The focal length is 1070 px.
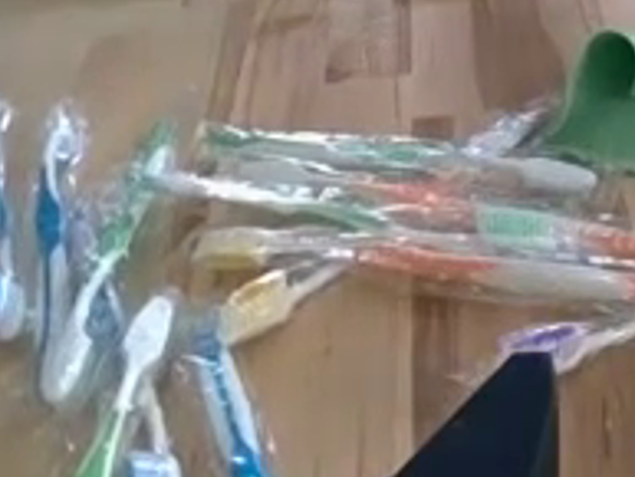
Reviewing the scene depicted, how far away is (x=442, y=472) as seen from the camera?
0.08 m

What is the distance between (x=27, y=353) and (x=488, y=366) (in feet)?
0.56

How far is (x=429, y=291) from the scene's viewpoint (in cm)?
40.4

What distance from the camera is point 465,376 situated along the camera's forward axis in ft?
1.21

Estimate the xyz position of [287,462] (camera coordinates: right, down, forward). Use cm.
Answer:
(-0.8, 7.3, 35.8)

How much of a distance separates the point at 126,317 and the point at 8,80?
221mm

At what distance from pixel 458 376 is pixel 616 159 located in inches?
5.26

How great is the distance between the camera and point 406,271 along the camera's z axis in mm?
412

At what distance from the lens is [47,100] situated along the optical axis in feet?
1.86

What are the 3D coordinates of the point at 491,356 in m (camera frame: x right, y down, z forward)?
(0.062, 0.042, 0.373)

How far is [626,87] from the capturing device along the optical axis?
47.1 centimetres

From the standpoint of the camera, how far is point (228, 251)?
0.44 meters

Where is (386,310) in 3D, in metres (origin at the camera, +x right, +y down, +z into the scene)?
(0.027, 0.027, 0.402)

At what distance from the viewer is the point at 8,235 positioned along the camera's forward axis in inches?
18.64

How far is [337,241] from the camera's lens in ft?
1.41

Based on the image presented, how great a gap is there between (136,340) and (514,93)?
0.695ft

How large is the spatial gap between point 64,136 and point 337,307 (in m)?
0.18
